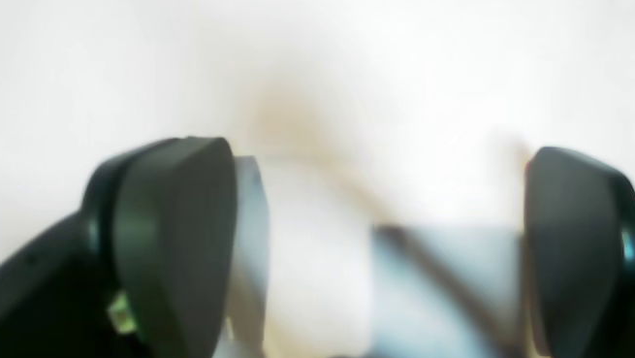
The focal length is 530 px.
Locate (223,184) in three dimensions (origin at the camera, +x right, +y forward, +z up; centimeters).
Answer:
(-1.7, 10.2, -0.1)

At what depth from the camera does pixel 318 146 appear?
0.130 metres

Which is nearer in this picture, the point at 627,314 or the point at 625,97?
the point at 627,314

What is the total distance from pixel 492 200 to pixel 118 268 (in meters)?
0.086

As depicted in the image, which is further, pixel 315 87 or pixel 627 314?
pixel 315 87

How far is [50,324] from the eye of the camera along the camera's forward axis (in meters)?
0.068

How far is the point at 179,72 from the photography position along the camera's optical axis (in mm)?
134

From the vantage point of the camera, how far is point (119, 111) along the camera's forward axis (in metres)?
0.136

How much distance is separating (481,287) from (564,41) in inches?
2.45

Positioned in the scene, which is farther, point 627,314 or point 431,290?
point 431,290

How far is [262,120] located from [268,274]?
0.122ft

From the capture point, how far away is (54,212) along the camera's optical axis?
0.138 meters

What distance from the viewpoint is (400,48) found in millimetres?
128

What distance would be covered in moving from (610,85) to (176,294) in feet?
0.352

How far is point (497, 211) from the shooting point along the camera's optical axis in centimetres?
12.5

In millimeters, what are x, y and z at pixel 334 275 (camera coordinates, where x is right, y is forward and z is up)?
(5, 130, -24)

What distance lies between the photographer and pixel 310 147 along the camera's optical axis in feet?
0.428

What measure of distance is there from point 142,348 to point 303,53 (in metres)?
0.078

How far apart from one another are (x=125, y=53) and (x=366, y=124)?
6.0 centimetres

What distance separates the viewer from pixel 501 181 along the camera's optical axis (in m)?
0.125

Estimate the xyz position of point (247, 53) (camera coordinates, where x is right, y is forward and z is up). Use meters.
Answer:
(-0.016, 0.132, 0.029)
